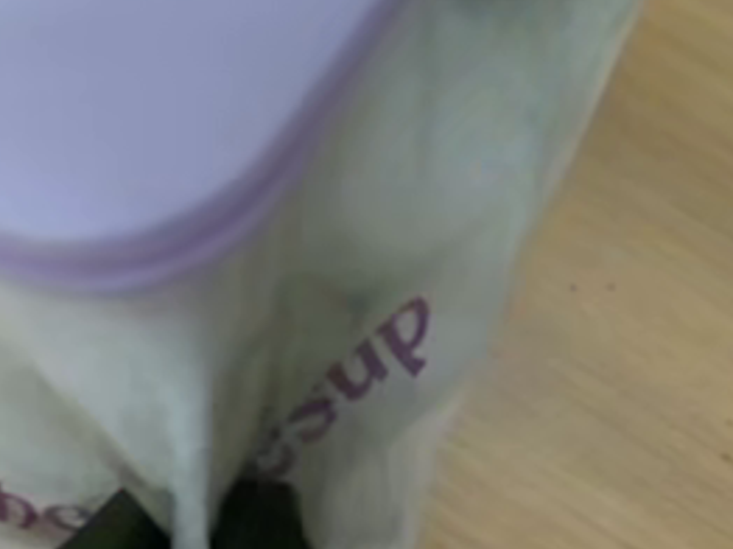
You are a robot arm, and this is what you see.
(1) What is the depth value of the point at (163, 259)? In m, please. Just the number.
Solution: 0.085
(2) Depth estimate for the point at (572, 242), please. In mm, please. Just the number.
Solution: 205
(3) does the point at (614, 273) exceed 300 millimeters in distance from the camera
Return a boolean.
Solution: False
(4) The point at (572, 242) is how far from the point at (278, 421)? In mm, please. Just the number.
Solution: 94
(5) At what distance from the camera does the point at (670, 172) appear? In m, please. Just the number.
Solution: 0.220
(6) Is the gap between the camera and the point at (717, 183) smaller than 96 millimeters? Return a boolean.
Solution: False
